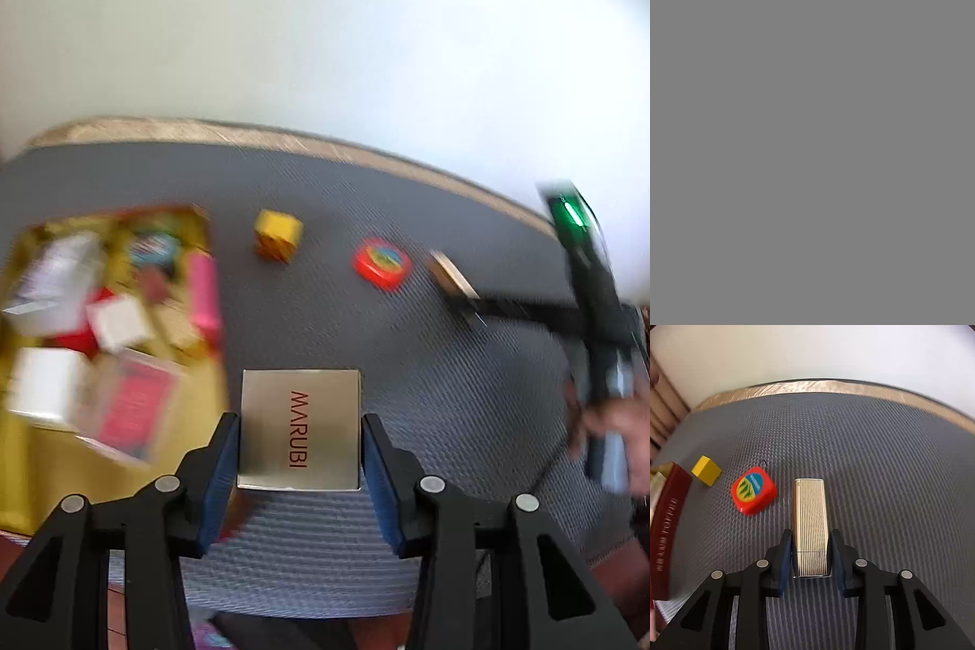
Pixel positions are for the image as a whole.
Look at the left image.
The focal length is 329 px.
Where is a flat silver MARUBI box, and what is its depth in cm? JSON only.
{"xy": [300, 430], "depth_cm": 10.9}
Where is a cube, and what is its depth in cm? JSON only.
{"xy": [278, 234], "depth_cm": 27.2}
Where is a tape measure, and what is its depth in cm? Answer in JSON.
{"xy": [381, 263], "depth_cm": 29.0}
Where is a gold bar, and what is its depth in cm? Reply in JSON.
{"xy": [453, 279], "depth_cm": 28.5}
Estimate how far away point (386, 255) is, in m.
0.30
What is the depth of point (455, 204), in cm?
42.8
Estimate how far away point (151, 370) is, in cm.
20.3
